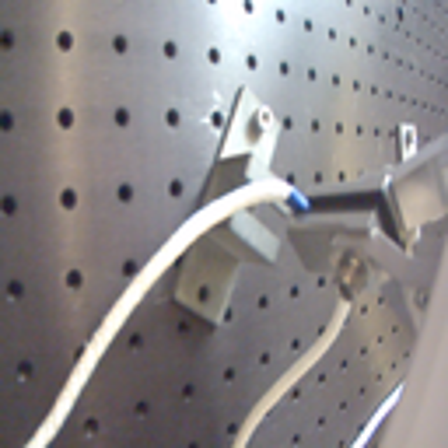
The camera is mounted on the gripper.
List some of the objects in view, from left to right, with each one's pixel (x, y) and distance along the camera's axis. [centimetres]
- perforated metal panel: [113, 113]; 14.6 cm
- grey metal bracket: [208, 271]; 17.2 cm
- white cable: [390, 404]; 28.3 cm

